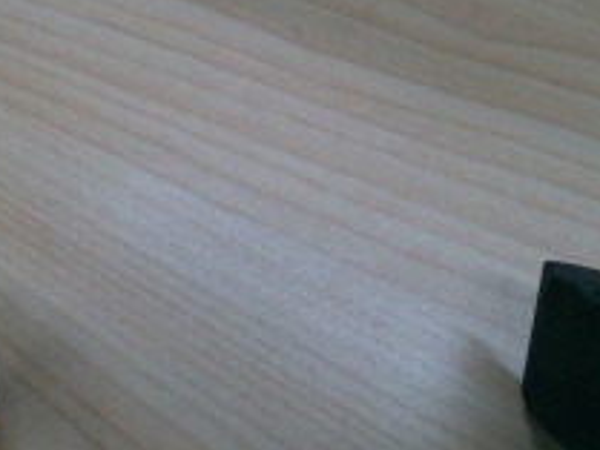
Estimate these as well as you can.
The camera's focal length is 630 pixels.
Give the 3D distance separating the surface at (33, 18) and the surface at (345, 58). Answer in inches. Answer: 2.7 in.
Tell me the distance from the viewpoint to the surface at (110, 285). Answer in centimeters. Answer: 10.4 cm.
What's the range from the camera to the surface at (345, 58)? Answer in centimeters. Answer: 13.8 cm.
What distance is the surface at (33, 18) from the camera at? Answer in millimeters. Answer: 133 mm.
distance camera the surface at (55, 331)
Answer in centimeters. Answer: 9.9 cm.
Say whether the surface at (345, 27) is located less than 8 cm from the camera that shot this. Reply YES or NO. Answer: NO.
